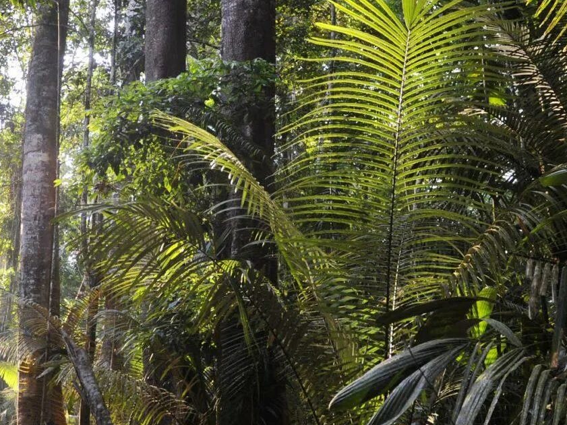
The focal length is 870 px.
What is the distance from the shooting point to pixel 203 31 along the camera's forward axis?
12.5 m

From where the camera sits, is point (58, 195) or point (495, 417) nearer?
point (495, 417)

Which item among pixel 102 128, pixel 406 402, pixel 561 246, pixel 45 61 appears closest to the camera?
pixel 406 402

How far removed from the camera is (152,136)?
5.84 m

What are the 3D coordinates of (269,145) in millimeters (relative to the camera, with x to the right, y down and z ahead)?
(-94, -441, 5707)

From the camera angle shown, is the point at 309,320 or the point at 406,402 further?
the point at 309,320

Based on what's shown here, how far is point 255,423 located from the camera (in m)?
4.81

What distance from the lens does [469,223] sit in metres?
3.18

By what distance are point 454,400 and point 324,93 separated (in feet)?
4.30

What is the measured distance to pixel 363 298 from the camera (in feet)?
11.3

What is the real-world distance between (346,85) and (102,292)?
2.64 metres

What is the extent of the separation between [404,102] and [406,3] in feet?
1.32

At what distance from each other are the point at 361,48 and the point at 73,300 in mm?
4915

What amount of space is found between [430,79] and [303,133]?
2.82ft

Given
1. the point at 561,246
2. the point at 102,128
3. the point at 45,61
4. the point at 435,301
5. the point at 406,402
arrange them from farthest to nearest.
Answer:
1. the point at 45,61
2. the point at 102,128
3. the point at 561,246
4. the point at 435,301
5. the point at 406,402

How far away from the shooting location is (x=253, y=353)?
13.8 feet

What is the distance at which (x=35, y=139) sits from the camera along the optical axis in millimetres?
10596

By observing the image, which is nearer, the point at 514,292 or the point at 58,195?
the point at 514,292

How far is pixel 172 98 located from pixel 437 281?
3034 millimetres

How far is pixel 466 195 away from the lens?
375cm

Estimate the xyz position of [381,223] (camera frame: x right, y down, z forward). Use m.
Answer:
(0.37, 0.04, 3.34)

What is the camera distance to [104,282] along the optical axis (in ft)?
13.4

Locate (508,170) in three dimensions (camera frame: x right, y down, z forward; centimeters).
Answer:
(98, -19, 386)
